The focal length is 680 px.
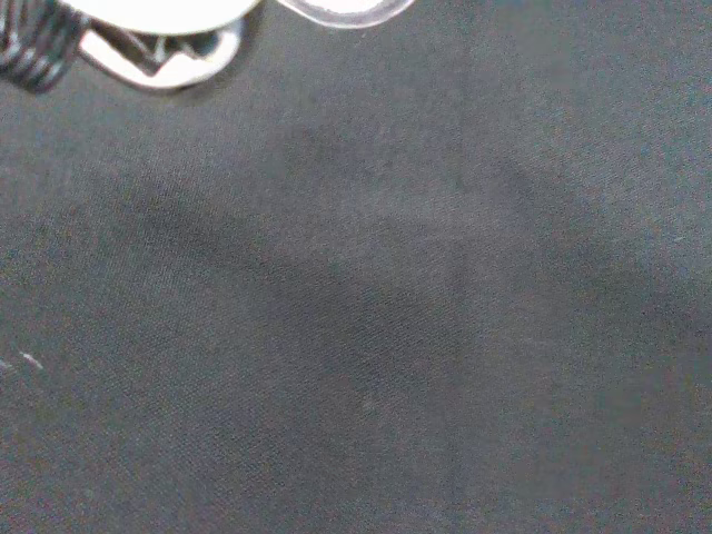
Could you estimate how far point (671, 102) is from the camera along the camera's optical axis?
0.771ft

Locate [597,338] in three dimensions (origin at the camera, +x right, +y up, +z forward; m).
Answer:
(0.066, -0.020, 0.189)

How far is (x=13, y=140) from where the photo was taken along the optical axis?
0.585 ft

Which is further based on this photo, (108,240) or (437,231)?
(437,231)

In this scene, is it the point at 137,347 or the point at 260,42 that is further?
the point at 260,42

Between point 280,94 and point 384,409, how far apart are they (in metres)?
0.098

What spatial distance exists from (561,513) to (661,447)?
0.113 ft

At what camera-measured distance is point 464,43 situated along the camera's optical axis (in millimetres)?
227

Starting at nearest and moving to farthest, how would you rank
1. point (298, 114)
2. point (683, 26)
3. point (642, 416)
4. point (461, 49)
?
1. point (642, 416)
2. point (298, 114)
3. point (461, 49)
4. point (683, 26)

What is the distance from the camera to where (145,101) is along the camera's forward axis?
0.191m

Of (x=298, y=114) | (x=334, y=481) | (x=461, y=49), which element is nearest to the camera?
(x=334, y=481)

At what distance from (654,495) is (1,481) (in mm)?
152

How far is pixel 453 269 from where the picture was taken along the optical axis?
0.189 meters

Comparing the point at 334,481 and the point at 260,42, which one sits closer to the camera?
the point at 334,481

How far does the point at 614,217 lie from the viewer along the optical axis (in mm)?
208

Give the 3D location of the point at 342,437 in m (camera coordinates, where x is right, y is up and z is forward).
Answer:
(-0.004, -0.041, 0.163)

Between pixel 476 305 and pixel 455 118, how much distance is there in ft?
0.207

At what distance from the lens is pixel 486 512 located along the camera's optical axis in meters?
0.163

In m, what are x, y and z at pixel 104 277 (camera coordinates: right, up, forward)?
(-0.063, -0.002, 0.168)

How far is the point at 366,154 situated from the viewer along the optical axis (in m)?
0.200

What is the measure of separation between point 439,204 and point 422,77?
0.153 feet

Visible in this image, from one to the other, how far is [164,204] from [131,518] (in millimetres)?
78

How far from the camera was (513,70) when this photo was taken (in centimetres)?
22.6
